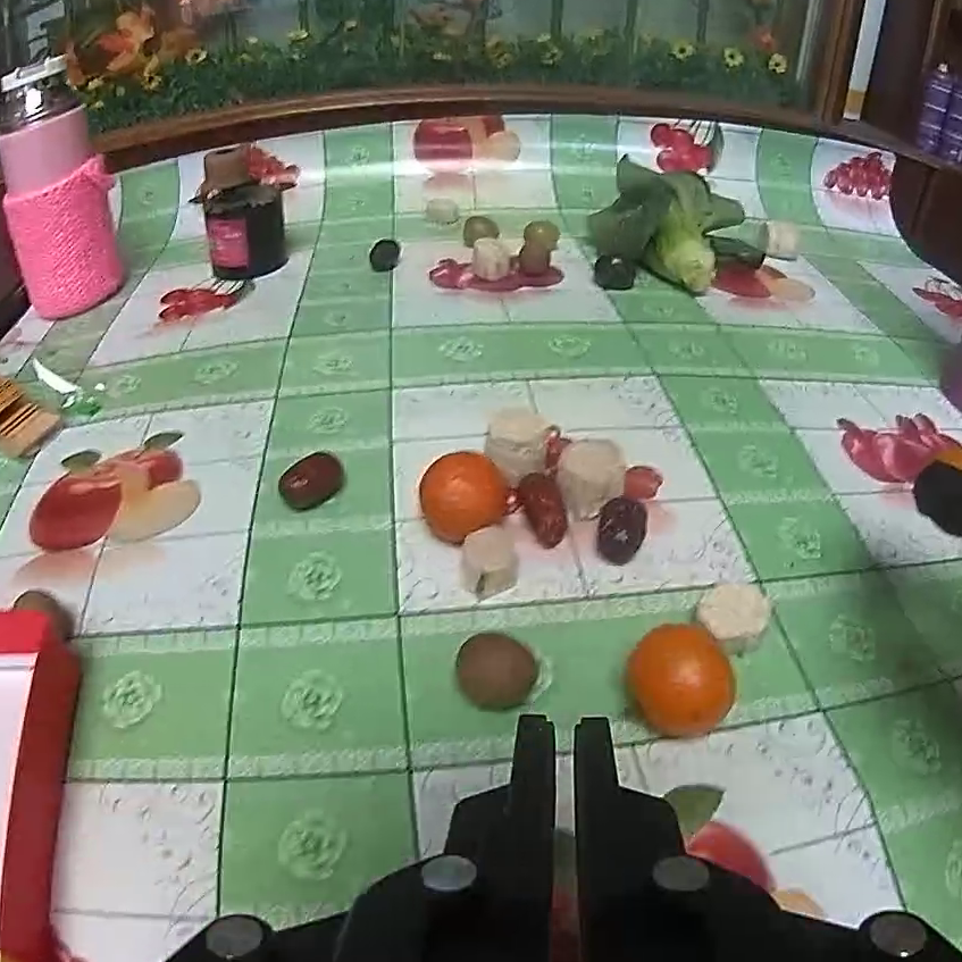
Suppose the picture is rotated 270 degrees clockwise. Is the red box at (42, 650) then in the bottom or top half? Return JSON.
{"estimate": "bottom"}
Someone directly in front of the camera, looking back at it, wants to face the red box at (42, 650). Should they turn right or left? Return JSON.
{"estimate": "right"}
